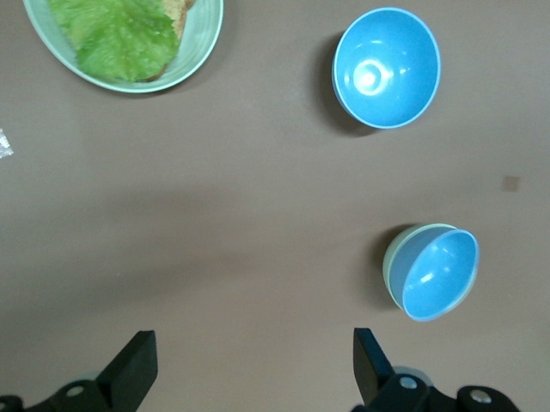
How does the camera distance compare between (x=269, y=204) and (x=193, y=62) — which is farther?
(x=269, y=204)

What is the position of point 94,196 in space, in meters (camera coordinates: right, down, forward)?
(-0.226, -0.016, 0.408)

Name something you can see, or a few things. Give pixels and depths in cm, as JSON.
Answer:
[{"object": "green bowl", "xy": [388, 269], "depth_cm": 44.8}, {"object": "blue bowl", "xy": [439, 275], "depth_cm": 48.1}]

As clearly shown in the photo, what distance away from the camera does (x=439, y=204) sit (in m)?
0.497

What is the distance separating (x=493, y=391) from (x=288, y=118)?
0.381m

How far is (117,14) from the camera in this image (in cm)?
34.0

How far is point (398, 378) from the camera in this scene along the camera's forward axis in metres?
0.107

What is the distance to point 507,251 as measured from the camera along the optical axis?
535 mm

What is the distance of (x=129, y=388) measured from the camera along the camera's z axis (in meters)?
0.123

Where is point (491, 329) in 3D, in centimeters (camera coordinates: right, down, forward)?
(36.2, 20.3, 56.0)

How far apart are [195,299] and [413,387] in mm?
393

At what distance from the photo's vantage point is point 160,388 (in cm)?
47.2

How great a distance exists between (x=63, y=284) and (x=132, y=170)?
173 mm

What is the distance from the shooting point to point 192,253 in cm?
44.3

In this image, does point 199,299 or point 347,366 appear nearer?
point 199,299

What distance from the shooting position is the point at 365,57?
420 mm

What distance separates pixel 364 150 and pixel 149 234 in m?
0.308

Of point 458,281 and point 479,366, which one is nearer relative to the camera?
point 458,281
